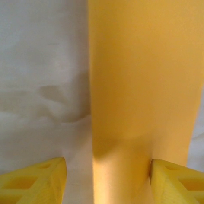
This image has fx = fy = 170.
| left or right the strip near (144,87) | right |
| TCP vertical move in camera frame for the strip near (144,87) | up |
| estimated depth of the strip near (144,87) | 10 cm |
